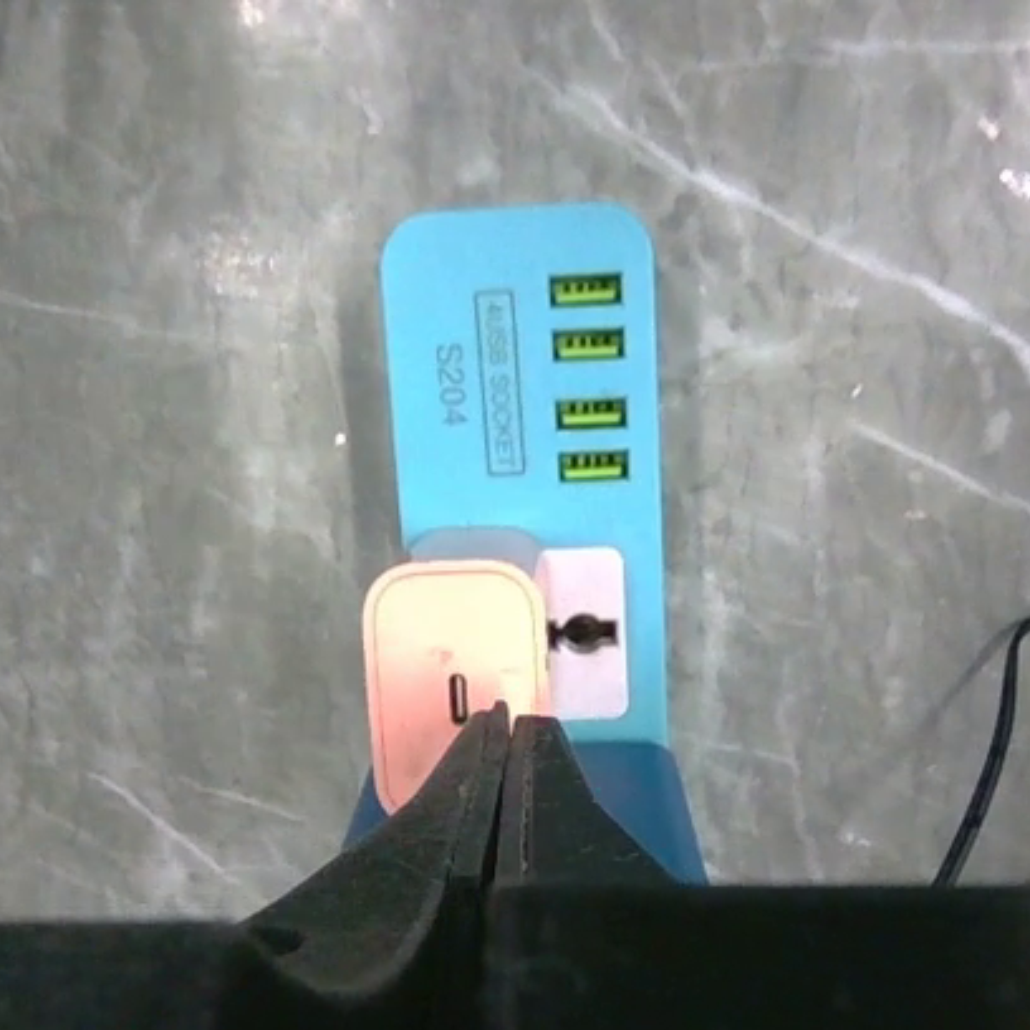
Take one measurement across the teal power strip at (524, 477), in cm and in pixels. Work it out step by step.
Actual size ≈ 4.8 cm
Endpoints: (398, 483), (660, 472)
Size in the image = √((660 − 398)² + (483 − 472)²) = 262 px
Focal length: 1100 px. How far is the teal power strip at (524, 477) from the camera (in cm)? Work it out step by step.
Distance = focal length × actual size ÷ size in the image = 1100 × 4.8 ÷ 262 = 20.2 cm
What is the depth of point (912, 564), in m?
0.235
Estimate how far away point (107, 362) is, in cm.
22.9
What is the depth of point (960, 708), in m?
0.243
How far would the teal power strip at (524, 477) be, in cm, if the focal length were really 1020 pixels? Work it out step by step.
Distance = focal length × actual size ÷ size in the image = 1020 × 4.8 ÷ 262 = 18.7 cm
